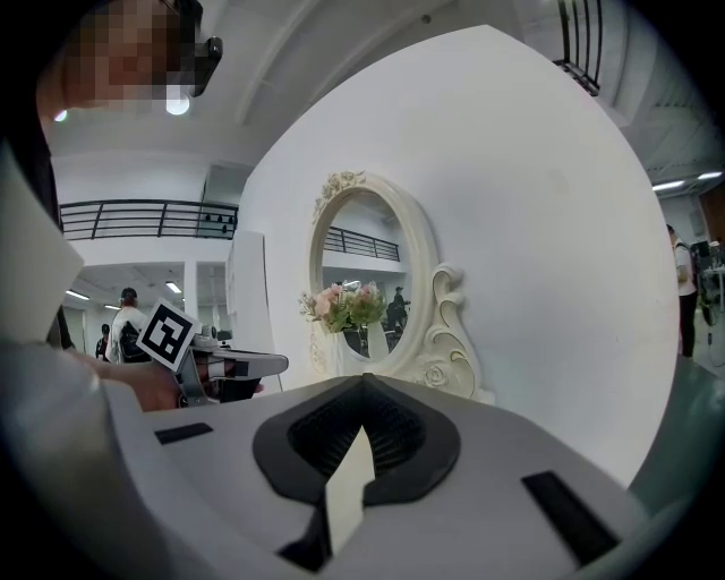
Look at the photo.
1. Tell me the distance from the camera to the spot at (384, 310).
About 0.547m.
2. Which is closer to the camera if you compare the spot at (492, 366) and the spot at (406, 263)?
Pretty sure it's the spot at (492, 366).
3. is the spot at (510, 291) further away than 0.64m from cam
no
4. Which one is more in the foreground, the spot at (436, 398) or the spot at (287, 293)?
The spot at (436, 398) sits closer.
